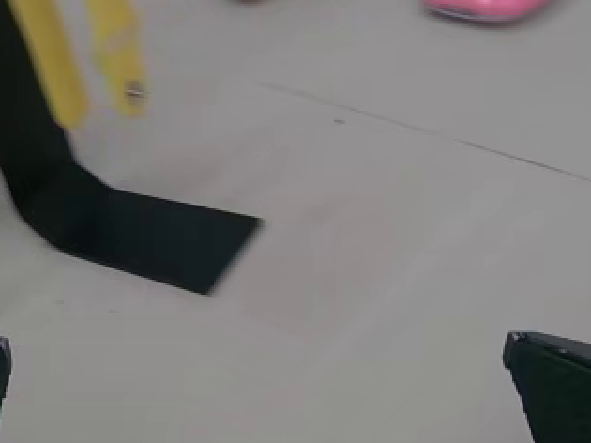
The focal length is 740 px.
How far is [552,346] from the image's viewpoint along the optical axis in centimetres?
9.7

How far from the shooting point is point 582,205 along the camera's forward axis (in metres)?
0.351

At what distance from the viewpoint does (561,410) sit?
0.306 ft

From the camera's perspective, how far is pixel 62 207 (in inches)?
15.30

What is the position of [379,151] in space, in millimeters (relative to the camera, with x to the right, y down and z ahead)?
(42, -36, 404)

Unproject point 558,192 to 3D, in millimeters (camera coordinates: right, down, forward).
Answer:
(117, -12, 360)

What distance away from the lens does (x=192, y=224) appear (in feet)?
1.216

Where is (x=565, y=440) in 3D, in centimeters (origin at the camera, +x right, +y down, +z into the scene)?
(3.2, 2.6, 9.2)

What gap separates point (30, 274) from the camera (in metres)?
0.355

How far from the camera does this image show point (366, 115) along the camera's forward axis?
1.421 feet

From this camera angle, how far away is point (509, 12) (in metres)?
0.491

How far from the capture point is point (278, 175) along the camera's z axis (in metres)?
0.399
